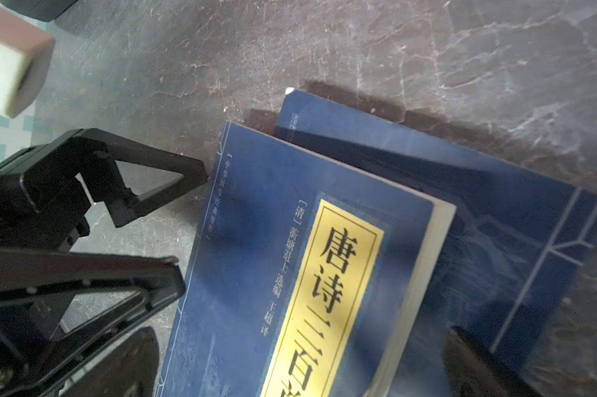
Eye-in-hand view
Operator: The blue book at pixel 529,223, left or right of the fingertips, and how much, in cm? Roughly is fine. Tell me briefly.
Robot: 7 centimeters to the right, roughly.
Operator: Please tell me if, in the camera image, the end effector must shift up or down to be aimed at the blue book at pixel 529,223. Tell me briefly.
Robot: Looks like up.
